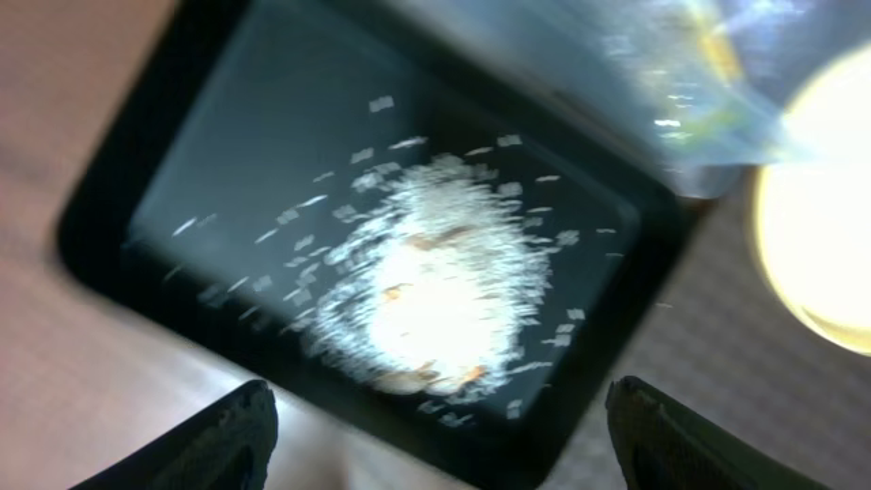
Relative to my fingers, the black tray located at (x=247, y=117) is on my left.
Viewed through the wrist-mounted camera, the black tray located at (x=247, y=117) is displaced vertically from the gripper's boresight by 30 millimeters up.
The axial distance from the jaws to the black tray located at (x=247, y=117) is 173 millimeters.
